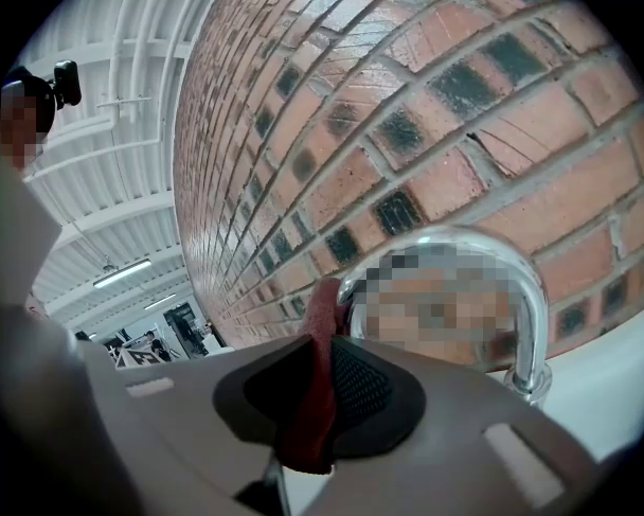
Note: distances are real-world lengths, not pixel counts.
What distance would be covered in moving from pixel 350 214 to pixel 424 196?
82 millimetres

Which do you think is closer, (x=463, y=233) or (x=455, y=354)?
(x=463, y=233)

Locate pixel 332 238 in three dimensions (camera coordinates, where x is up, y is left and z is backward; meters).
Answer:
(0.025, -0.013, -0.210)

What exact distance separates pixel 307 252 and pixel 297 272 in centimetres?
5.6

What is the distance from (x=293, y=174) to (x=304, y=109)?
0.088 m

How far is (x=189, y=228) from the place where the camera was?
102.2 centimetres

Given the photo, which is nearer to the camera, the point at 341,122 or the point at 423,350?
the point at 341,122

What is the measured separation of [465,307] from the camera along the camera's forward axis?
12.8cm

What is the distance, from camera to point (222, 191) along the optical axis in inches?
15.20

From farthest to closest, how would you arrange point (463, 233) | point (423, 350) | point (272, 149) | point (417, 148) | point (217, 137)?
point (217, 137) > point (272, 149) > point (423, 350) > point (417, 148) > point (463, 233)

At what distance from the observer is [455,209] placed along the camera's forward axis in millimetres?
111

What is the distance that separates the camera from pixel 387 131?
0.122m

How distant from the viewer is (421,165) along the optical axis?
11.6 centimetres

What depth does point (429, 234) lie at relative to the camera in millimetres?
66

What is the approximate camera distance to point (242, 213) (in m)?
0.349

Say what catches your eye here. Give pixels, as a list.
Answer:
- red cloth (322,388)
- curved faucet (531,306)

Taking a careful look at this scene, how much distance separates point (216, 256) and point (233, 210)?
379mm

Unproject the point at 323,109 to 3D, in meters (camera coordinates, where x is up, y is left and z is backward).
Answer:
(0.174, -0.001, -0.148)
